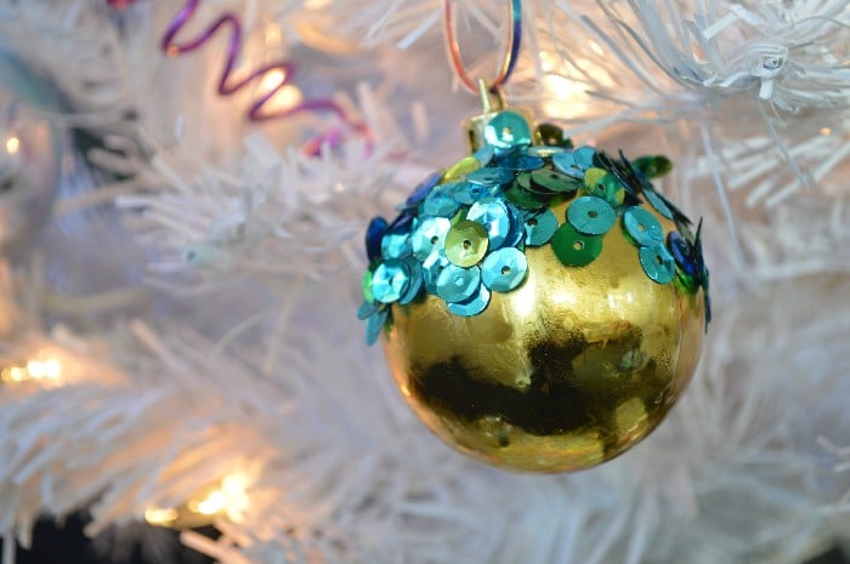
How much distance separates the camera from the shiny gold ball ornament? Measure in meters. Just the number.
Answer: 0.151
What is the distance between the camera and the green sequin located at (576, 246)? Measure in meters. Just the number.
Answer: 0.152
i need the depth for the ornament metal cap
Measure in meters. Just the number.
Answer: 0.166
